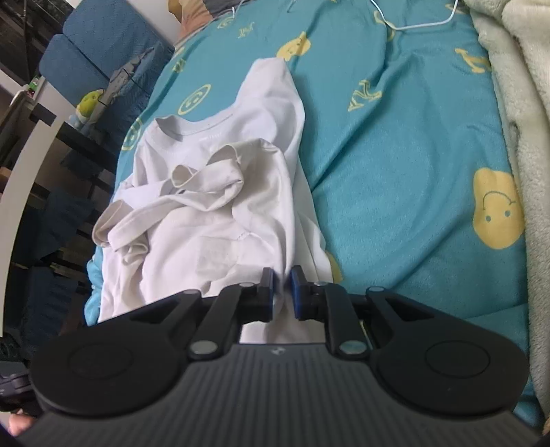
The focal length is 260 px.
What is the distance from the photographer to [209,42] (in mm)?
536

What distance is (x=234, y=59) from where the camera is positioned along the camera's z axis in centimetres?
41.8

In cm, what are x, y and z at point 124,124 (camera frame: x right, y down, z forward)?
(-66.2, -38.3, 90.5)

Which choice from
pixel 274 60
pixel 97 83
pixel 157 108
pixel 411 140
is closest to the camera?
pixel 411 140

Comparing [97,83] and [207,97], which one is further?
[97,83]

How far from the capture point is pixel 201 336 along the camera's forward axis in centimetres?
6.2

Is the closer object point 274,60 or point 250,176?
point 250,176

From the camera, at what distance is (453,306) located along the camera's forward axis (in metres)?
0.141

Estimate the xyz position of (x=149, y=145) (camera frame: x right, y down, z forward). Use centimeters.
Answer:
(-19.3, -10.3, 33.7)

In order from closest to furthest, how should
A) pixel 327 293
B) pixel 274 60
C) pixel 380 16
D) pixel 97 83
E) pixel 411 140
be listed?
1. pixel 327 293
2. pixel 411 140
3. pixel 274 60
4. pixel 380 16
5. pixel 97 83

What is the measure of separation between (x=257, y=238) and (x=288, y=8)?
21.34 inches

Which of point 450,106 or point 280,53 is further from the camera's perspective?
point 280,53

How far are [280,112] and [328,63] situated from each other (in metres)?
0.141

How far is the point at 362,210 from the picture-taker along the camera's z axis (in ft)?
0.649

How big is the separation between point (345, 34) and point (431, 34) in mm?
134

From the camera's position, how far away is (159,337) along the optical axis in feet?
0.188

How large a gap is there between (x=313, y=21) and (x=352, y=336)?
48.3 cm

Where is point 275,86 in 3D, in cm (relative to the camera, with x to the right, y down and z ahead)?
(-0.4, -13.0, 23.8)

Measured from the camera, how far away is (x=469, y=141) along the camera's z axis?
18.8 centimetres

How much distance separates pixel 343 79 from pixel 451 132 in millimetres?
140

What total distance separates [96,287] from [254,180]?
338 mm

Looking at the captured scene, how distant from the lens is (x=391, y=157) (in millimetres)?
208

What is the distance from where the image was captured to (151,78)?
80.7 centimetres
